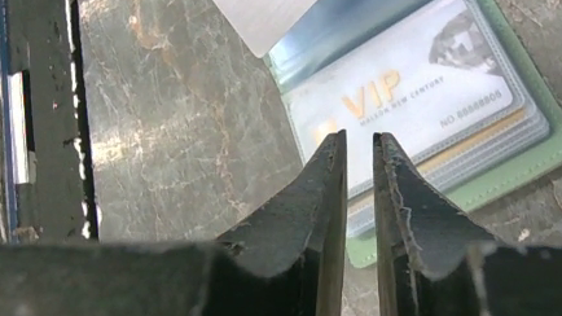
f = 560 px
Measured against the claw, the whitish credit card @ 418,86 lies right.
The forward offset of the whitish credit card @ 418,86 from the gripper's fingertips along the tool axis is 0.054 m.
